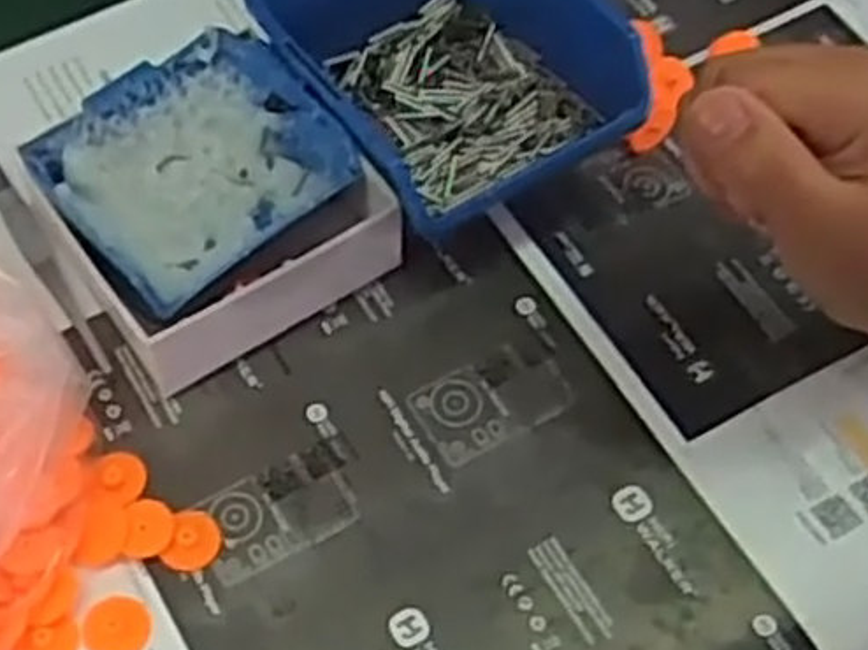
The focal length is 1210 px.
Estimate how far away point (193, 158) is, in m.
0.436
